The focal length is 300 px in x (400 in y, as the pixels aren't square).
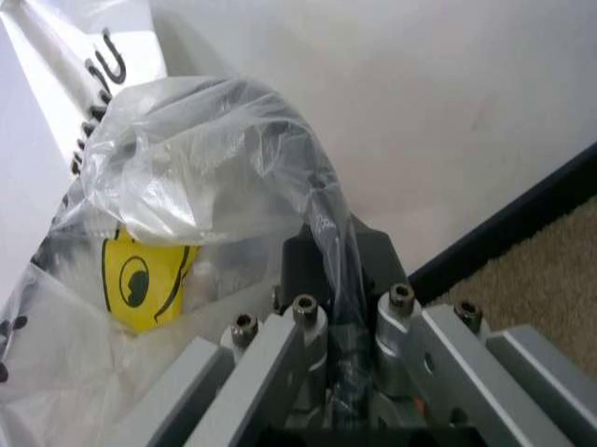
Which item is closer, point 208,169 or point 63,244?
point 208,169

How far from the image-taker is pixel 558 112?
337 mm

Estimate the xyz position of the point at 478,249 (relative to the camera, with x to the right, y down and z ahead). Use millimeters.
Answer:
(254, 23, 414)

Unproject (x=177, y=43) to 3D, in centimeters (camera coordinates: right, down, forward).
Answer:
(-12.9, -15.1, 33.0)

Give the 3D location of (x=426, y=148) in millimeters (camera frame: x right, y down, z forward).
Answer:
(159, -71, 363)

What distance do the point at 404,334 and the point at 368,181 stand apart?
312 mm

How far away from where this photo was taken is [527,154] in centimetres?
35.9

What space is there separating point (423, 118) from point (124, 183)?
31.7 centimetres

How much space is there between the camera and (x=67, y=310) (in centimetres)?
17.1

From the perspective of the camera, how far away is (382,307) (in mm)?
92

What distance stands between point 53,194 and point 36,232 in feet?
0.236

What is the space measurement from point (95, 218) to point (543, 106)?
436 mm

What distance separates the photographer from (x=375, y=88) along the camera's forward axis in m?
0.338

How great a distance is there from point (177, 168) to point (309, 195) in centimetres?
6.2

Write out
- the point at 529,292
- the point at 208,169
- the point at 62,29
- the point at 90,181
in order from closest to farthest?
the point at 208,169 → the point at 90,181 → the point at 62,29 → the point at 529,292

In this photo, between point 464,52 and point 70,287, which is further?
point 464,52

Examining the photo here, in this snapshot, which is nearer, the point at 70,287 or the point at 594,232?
the point at 70,287

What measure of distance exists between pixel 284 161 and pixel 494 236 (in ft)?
1.292

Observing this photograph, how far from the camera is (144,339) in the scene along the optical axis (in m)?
0.168

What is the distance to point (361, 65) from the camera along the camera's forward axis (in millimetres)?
329

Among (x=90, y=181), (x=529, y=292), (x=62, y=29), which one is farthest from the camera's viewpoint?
(x=529, y=292)

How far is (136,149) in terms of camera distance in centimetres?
14.8

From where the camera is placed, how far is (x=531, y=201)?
381 millimetres
